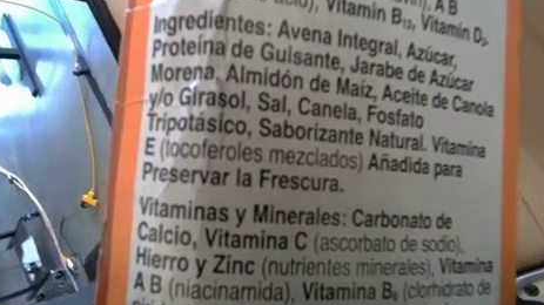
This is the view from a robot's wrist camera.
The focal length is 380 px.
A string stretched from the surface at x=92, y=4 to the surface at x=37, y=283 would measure 306 centimetres.
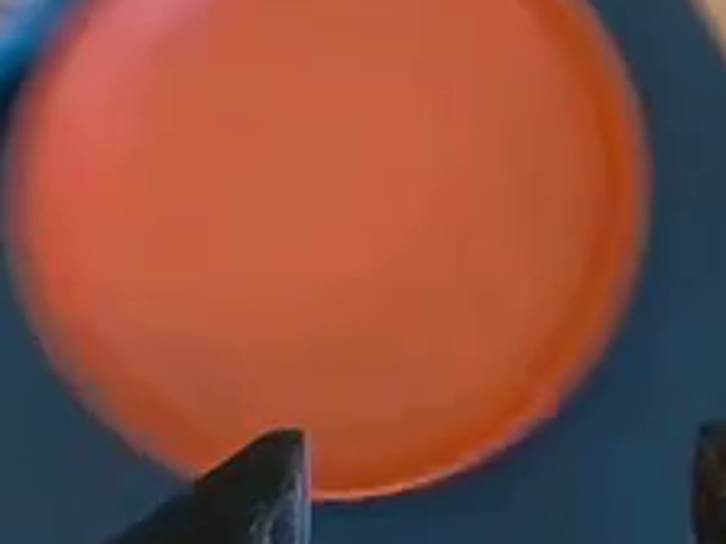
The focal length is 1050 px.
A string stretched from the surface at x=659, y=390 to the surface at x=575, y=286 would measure 5 centimetres.
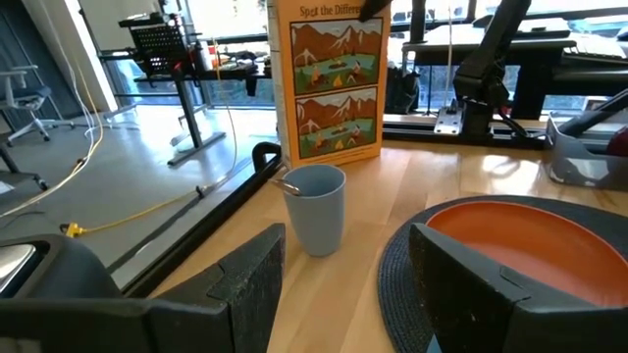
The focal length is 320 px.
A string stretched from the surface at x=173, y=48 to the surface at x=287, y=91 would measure 207 centimetres.
